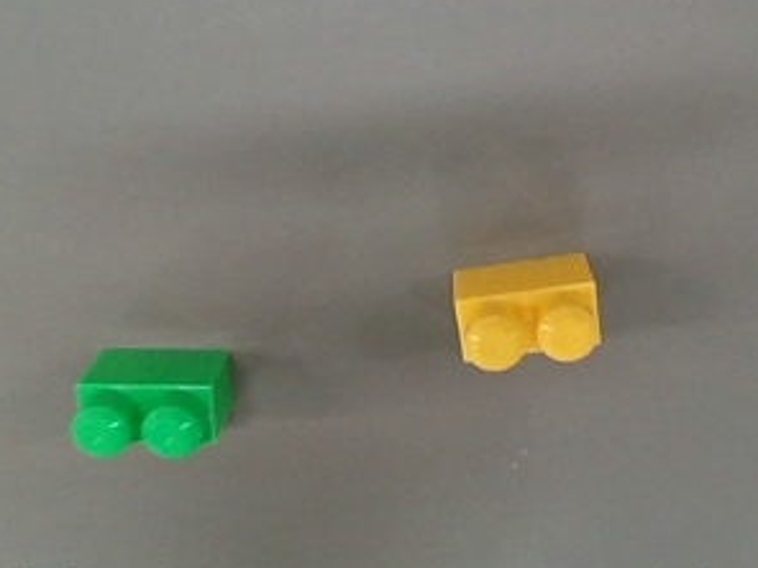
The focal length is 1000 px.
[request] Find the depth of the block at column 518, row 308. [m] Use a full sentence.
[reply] From where the picture was taken, the block at column 518, row 308 is about 0.436 m away.
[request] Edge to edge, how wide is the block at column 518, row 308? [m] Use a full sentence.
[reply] For the block at column 518, row 308, the width is 0.061 m.
